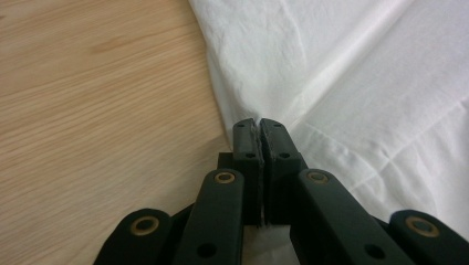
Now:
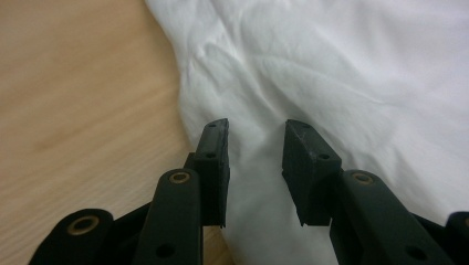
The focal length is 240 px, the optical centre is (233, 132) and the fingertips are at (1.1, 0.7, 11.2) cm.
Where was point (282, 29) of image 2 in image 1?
out of view
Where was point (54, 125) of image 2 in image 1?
[108, 35]
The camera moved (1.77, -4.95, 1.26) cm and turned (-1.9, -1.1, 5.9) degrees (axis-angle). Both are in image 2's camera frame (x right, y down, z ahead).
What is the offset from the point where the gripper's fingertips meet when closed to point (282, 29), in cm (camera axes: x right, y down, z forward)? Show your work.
In image 1: out of view, so can't triangulate
Depth by eye ≈ 14.4 cm
Right of the camera = (x − centre x) × depth ÷ focal length = (282 − 233) × 14.4 ÷ 240 = 2.9 cm
Down from the camera = (y − centre y) × depth ÷ focal length = (29 − 132) × 14.4 ÷ 240 = -6.2 cm
From the fingertips = (right, down, depth) − fingertips = (2.9, -6.2, 14.4) − (1.1, 0.7, 11.2) = (1.8, -6.9, 3.2) cm
Would closing now pinch that exact spot? no
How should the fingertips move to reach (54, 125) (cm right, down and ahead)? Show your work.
In image 1: (108, 35)
Lens distortion: small
Without the rotation = (108, 35) rotated by (1.9, 1.1, -5.9) degrees = (103, 40)
Shift in y = 40 − 125 = -85 px
Pixels from centre = 40 − 132 = -92 px
Depth = (focal length × move down − pixels from centre × move ahead) ÷ shift = (240 × (-4.95) − (-92) × 1.26) ÷ (-85) = (-1188 − (-115.92)) ÷ (-85) = -1072.08 ÷ (-85) = 12.6 cm
Right of the camera = (x − centre x) × depth ÷ focal length = (54 − 233) × 12.6 ÷ 240 = -9.4 cm
Down from the camera = (y − centre y) × depth ÷ focal length = (125 − 132) × 12.6 ÷ 240 = -0.4 cm
From the fingertips = (right, down, depth) − fingertips = (-9.4, -0.4, 12.6) − (1.1, 0.7, 11.2) = (-10.5, -1.1, 1.4) cm
Would closing now pinch that exact spot? no
